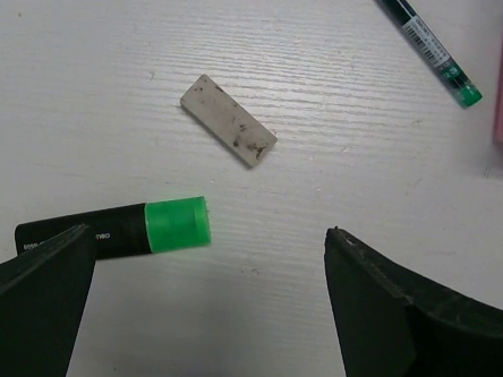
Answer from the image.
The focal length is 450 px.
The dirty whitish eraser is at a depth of 9.4 in.
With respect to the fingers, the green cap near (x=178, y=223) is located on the left.
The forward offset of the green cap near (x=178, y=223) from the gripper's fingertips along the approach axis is 2.1 in.
